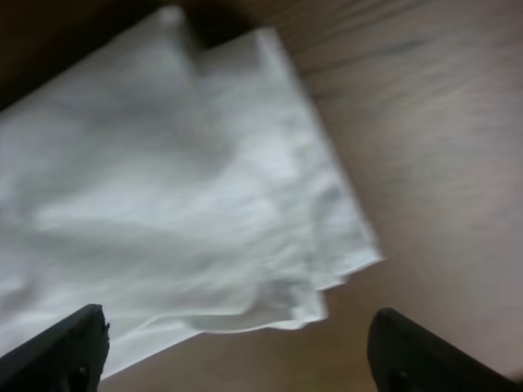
The forward distance from the fingertips along the gripper's pointing direction to the white cloth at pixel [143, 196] is 7.0 centimetres.
Aligning the fingers with the white cloth, as seen in the wrist camera, takes a vertical move of 0.5 centimetres up.
With respect to the gripper tips, the lateral displacement of the white cloth is 4.2 centimetres to the left.
